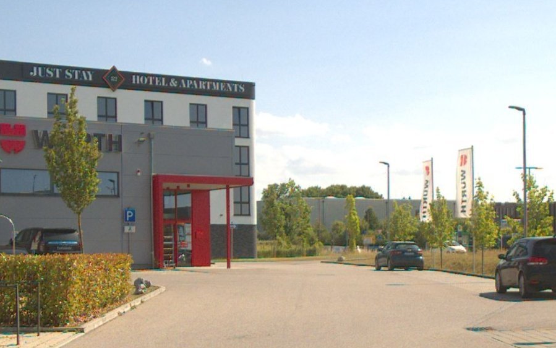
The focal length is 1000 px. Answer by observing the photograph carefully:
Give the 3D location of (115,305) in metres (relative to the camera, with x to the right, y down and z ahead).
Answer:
(-3.45, 2.66, 21.02)

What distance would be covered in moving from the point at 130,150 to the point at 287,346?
34922 millimetres

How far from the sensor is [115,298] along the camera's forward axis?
21.2 metres

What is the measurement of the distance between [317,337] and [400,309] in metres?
6.21

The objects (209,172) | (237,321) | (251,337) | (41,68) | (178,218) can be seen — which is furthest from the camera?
(41,68)

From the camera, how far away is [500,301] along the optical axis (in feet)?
77.9

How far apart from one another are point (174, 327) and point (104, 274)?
2638 mm

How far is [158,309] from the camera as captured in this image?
21.4 metres

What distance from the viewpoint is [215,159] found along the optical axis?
50.5 meters

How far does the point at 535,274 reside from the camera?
25.0 m

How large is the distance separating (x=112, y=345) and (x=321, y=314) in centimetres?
664

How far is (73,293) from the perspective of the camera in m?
16.3

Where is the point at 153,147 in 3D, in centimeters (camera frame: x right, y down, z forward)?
(-609, -120, 4854)

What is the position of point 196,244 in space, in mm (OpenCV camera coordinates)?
(-4397, 3657, 54052)

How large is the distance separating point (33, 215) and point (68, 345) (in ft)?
106

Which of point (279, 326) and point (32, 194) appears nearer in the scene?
point (279, 326)

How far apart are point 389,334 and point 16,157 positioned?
1273 inches

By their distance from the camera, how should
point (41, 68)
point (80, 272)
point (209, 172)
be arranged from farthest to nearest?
point (41, 68), point (209, 172), point (80, 272)

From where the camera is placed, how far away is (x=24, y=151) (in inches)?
1775

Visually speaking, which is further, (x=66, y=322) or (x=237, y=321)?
(x=237, y=321)

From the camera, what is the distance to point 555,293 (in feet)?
88.1

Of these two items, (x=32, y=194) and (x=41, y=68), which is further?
(x=41, y=68)

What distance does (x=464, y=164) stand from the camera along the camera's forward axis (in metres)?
60.1
